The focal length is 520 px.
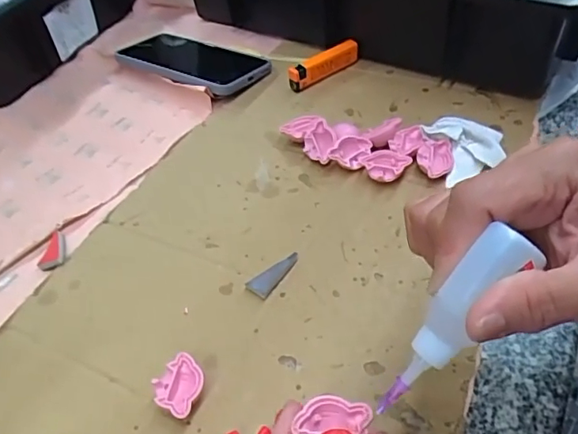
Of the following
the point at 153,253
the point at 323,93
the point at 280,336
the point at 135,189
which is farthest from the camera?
the point at 323,93

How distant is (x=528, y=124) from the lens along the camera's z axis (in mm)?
461

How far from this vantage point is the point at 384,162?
1.342ft

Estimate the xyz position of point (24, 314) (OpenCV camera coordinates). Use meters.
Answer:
(-0.177, 0.065, 0.350)

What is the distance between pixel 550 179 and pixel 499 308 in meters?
0.055

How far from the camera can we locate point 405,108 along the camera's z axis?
481mm

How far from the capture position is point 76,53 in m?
0.582

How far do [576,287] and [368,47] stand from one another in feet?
1.273

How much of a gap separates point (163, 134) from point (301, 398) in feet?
0.917

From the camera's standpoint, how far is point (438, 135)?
0.415m

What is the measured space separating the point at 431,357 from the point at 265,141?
291 mm

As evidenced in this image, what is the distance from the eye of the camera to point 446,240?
206mm

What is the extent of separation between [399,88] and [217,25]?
0.770ft

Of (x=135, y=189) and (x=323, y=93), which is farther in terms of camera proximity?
(x=323, y=93)

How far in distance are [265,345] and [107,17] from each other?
46.6 cm

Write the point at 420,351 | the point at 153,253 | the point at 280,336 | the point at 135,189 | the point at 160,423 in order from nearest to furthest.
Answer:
the point at 420,351
the point at 160,423
the point at 280,336
the point at 153,253
the point at 135,189

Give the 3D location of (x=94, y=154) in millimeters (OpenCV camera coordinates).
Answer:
(-174, -56, 466)

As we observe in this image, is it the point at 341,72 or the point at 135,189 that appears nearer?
the point at 135,189

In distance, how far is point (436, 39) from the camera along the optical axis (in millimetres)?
475

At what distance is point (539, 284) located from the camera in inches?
7.44

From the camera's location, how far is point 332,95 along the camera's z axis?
0.502m

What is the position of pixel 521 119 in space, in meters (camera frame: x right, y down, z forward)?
(0.206, -0.087, 0.463)

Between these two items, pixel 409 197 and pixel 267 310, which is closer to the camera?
pixel 267 310
